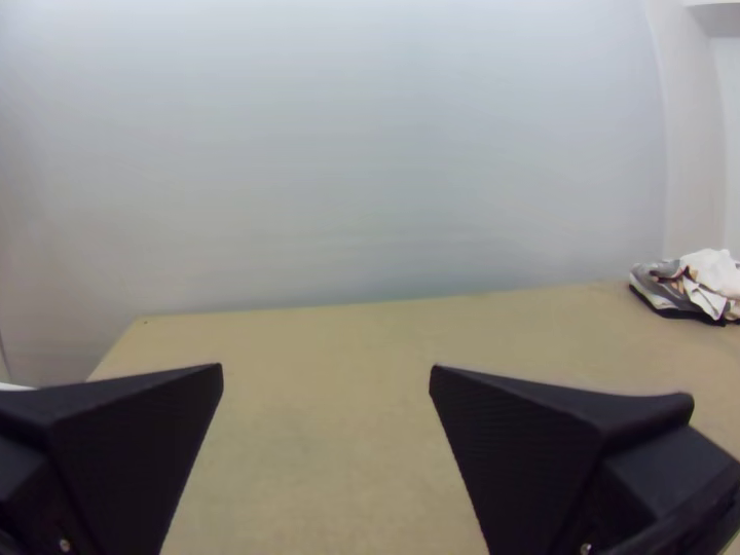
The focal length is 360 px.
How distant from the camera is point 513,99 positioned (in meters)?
0.611

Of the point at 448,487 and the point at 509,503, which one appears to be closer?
the point at 509,503

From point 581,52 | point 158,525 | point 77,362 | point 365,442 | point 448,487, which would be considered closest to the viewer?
point 158,525

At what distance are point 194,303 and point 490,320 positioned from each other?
0.470 m

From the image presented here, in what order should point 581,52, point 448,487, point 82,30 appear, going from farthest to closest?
point 581,52 → point 82,30 → point 448,487

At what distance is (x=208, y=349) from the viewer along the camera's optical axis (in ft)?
1.206

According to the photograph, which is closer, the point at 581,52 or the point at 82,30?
the point at 82,30

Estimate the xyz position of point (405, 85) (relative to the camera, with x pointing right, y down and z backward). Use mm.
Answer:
(69, -327, -545)

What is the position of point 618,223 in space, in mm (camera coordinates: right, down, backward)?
(703, -151, -811)

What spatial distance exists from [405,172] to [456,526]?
0.531 metres

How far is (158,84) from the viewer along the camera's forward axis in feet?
1.399

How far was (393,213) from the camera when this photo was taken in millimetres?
605

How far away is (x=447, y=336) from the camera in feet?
1.420

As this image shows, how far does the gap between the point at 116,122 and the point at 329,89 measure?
353 millimetres

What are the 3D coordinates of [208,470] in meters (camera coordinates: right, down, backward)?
(-0.111, 0.138, -0.205)

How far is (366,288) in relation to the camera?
0.630 m

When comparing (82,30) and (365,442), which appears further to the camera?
(82,30)

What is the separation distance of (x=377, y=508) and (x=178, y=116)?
566mm

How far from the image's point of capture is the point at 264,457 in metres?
0.227

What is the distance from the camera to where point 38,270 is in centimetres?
43.2

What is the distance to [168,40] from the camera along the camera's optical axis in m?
0.406

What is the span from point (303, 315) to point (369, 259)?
18.5 cm

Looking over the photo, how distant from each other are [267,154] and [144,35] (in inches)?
12.28
